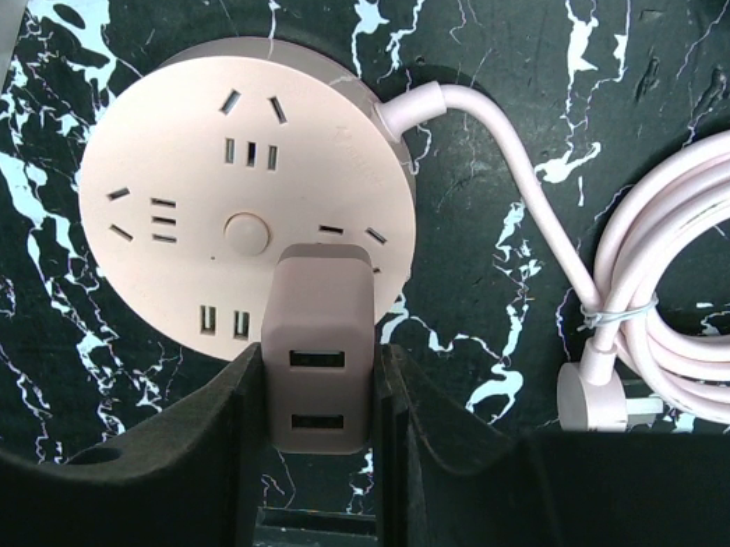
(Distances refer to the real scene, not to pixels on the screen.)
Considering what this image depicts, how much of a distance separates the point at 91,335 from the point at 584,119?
8.39 inches

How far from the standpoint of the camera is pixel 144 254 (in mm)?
178

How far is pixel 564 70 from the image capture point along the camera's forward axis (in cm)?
17.4

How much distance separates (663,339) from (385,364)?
0.423ft

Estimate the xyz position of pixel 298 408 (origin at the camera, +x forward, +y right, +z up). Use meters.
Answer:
(0.131, -0.016, -0.033)

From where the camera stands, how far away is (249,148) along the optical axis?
0.158 metres

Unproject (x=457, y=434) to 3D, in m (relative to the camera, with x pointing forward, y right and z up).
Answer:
(0.083, 0.014, -0.025)

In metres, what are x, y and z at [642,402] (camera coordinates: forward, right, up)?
(0.212, 0.108, -0.050)

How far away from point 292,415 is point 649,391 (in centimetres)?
16.3

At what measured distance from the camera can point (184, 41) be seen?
17.4 cm

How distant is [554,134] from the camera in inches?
7.26

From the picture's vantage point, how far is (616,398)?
20.6cm

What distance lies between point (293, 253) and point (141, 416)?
0.071 m

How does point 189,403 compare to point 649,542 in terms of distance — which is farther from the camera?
point 189,403

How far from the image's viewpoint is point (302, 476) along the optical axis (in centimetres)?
27.8

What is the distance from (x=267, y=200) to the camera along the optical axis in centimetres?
16.5

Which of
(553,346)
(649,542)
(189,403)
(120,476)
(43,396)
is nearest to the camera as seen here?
(649,542)

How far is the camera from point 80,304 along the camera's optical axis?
0.227 metres

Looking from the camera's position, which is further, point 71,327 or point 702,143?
point 71,327

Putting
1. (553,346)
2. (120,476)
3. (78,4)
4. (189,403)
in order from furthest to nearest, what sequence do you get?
(553,346) → (78,4) → (189,403) → (120,476)

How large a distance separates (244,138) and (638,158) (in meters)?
0.130

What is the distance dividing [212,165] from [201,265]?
1.41 inches

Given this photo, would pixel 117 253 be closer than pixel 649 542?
No
